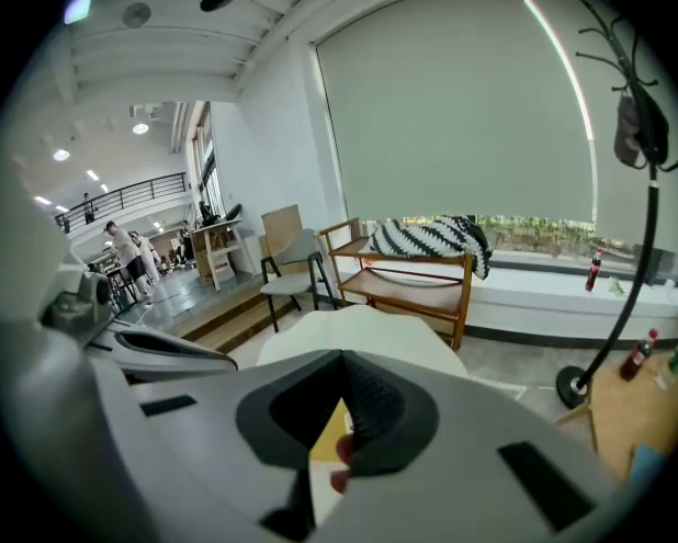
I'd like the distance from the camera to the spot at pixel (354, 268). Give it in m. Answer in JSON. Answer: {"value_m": 1.34}
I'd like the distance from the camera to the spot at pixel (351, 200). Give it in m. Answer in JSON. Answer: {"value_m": 1.29}
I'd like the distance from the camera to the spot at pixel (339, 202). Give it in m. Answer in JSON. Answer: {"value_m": 1.30}
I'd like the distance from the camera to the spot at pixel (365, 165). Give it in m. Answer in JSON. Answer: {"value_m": 1.08}
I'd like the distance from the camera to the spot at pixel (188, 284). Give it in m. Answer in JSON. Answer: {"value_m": 2.40}
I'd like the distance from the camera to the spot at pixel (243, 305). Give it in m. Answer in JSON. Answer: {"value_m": 1.59}
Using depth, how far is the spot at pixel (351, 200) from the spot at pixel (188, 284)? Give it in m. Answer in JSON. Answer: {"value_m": 3.15}
